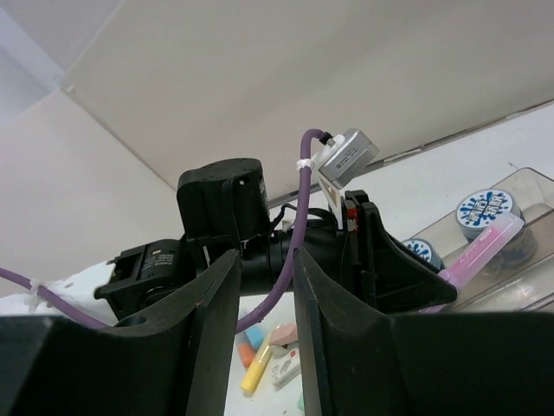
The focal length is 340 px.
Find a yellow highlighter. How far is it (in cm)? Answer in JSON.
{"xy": [256, 368], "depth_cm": 52.3}
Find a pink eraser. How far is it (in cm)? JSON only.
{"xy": [286, 334], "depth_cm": 50.0}
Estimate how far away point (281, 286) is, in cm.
22.4
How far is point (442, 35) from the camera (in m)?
0.564
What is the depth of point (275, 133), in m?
0.810
